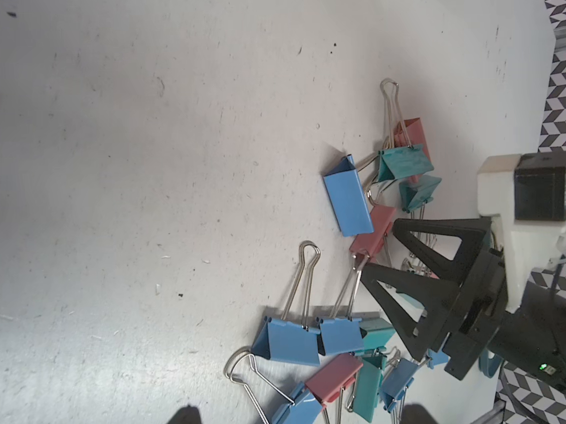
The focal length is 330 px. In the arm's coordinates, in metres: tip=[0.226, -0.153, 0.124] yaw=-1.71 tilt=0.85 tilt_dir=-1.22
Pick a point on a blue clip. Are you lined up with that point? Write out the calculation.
Blue clip: pixel (284, 342)
Spot straight below the gripper: (137, 312)
Error right in the picture ≈ 0.091 m
Error up in the picture ≈ -0.039 m
Picture right, in the arm's axes = (cos(yaw), sin(yaw)) = (cos(-1.71), sin(-1.71)) = (-0.139, -0.990)
Picture up, in the arm's axes = (-sin(yaw), cos(yaw)) = (0.990, -0.139)
Move = error right · picture right + error up · picture up = 0.091 · (-0.139, -0.990) + (-0.039) · (0.990, -0.139) = (-0.051, -0.085) m
Goal = tip + move = (0.226, -0.153) + (-0.051, -0.085) = (0.175, -0.238) m
Distance to move = √((-0.051)² + (-0.085)²) = 0.099 m
Lined up (within 0.02 m)? 0.099 ≥ 0.02, so no
